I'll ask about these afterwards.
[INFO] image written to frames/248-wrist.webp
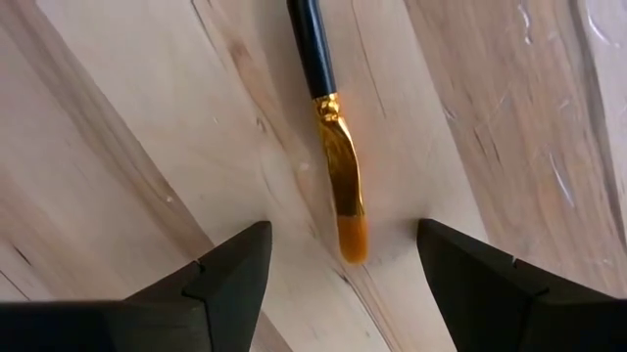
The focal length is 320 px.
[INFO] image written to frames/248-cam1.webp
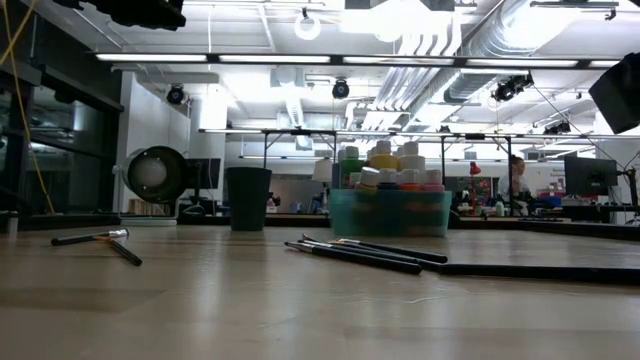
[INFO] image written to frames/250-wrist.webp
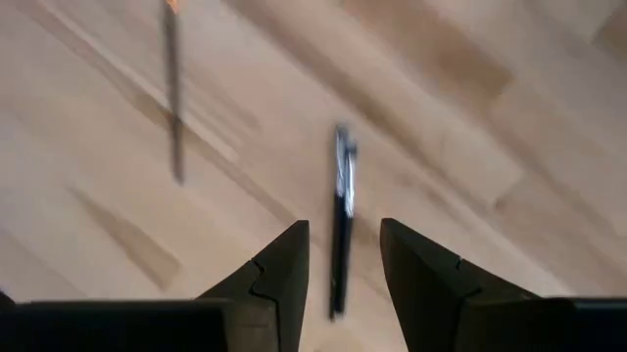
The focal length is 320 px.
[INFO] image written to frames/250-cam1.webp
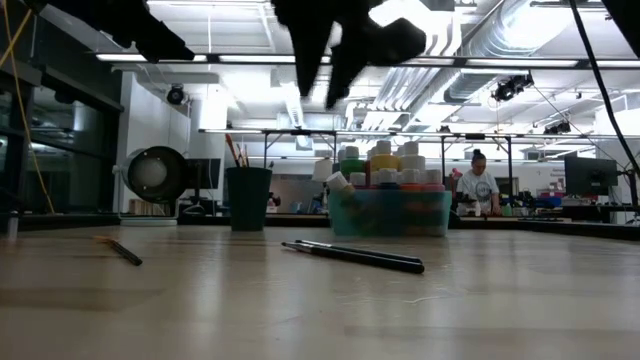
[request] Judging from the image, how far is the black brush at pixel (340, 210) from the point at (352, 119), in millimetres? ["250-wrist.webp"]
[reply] 67
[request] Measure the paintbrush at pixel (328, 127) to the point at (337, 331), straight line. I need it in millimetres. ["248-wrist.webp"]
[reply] 76
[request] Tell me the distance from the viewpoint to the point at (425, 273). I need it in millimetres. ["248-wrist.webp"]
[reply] 99
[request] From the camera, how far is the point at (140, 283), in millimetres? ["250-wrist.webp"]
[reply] 265
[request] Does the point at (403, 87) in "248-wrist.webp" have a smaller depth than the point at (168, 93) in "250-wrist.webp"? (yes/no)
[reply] Yes
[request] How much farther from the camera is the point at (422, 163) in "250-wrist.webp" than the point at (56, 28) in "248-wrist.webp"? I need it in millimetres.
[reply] 143
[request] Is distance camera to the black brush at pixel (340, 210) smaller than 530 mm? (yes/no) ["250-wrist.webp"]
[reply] Yes
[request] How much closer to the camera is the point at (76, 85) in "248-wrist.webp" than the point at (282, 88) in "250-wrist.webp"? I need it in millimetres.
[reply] 142
